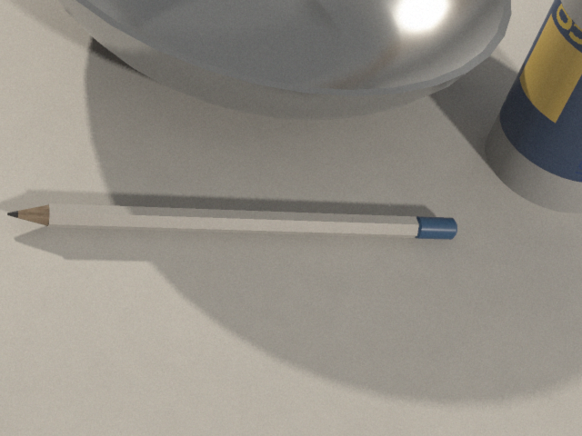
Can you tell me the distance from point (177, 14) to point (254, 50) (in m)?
0.032

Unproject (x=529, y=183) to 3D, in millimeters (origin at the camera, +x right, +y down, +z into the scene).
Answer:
(84, -12, 410)

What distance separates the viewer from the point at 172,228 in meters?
0.354

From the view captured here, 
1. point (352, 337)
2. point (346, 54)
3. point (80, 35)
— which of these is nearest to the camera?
point (352, 337)

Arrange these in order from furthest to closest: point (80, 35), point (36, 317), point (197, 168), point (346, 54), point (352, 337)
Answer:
point (346, 54) > point (80, 35) > point (197, 168) > point (352, 337) > point (36, 317)

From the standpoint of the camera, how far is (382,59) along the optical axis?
1.444 feet

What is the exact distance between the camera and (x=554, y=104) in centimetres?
39.0

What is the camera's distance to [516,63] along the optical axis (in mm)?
477

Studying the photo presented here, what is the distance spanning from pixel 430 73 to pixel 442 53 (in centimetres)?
1.5

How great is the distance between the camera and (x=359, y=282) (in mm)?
363

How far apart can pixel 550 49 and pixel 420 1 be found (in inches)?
3.31

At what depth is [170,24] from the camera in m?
0.427

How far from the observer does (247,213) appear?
0.362 meters

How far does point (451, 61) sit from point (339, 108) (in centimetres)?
7.1

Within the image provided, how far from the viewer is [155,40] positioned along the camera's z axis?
41.7 centimetres

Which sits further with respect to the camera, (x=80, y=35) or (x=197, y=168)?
(x=80, y=35)

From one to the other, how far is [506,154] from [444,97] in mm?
44

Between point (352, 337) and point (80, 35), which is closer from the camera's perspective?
point (352, 337)

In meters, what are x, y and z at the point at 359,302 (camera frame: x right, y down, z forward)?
(0.021, 0.026, 0.357)

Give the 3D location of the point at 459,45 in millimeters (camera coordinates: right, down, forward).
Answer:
(61, -63, 423)

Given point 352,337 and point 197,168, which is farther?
point 197,168

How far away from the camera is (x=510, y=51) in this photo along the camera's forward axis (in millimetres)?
482

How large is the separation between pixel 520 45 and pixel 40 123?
21.2cm
